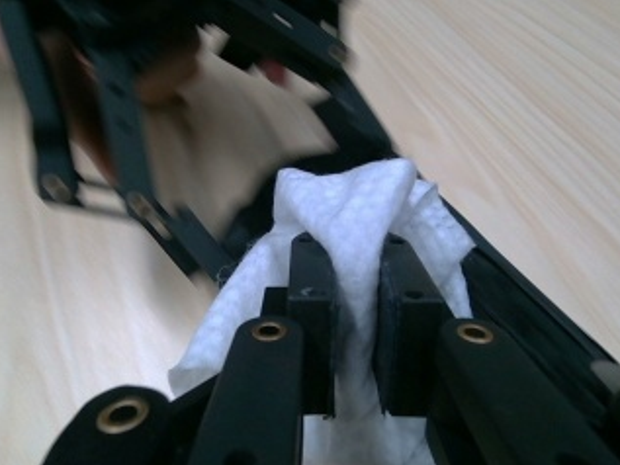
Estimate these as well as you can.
line length the point at (570, 268) to the white wipe near (351, 208) (m):
0.122
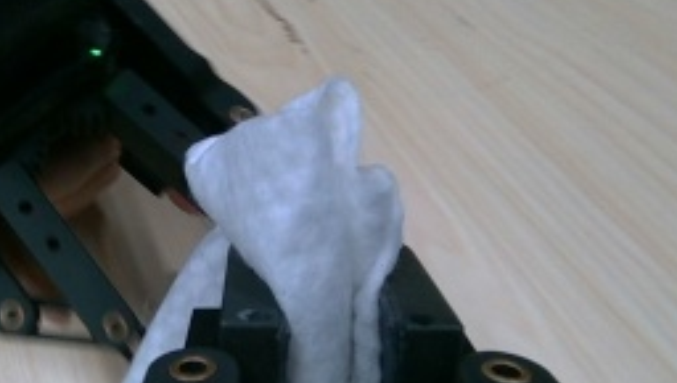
line length the wipe near (313, 262) to the point at (514, 286) (m):
0.144
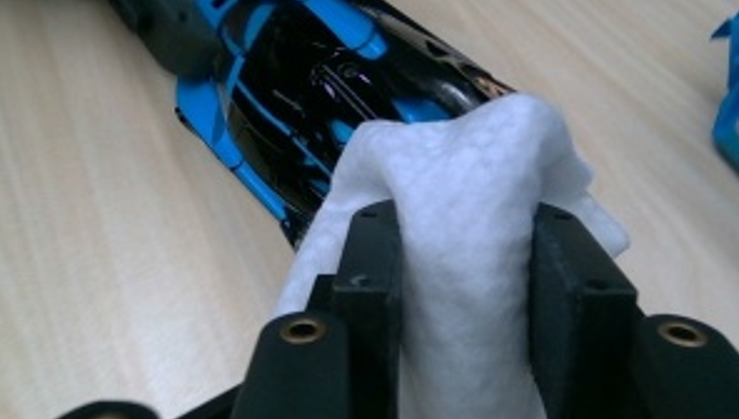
line length the bunched white wipe near (465, 190) to the point at (388, 61) (m):
0.074
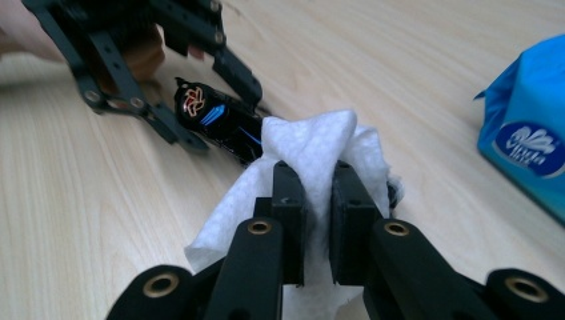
line length the point at (323, 52) to the wipe near (313, 143) (m):
0.214
